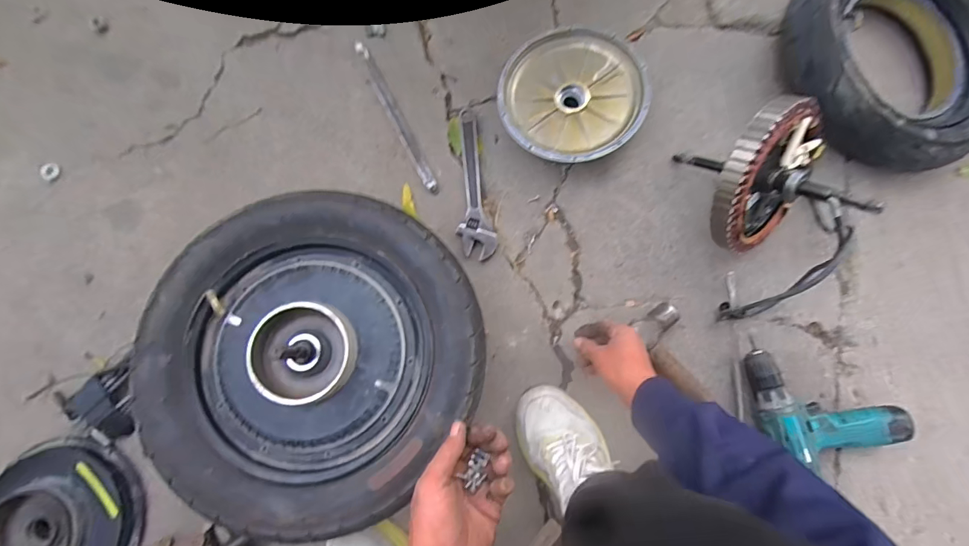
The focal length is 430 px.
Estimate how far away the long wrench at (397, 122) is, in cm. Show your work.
Opposite edges: (356, 40), (437, 193)
True size parallel to the image plane ≈ 27.9 cm
Apparent size = √((437 − 356)² + (193 − 40)²) = 173 px
Distance from the camera = focal length × true size ÷ apparent size = 430 × 27.9 ÷ 173 = 69.3 cm
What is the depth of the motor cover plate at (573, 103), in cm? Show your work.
Opposite edges: (496, 95), (651, 95)
True size parallel to the image plane ≈ 24.2 cm
Apparent size = 651 − 496 = 155 px
Distance from the camera = focal length × true size ÷ apparent size = 430 × 24.2 ÷ 155 = 67.1 cm
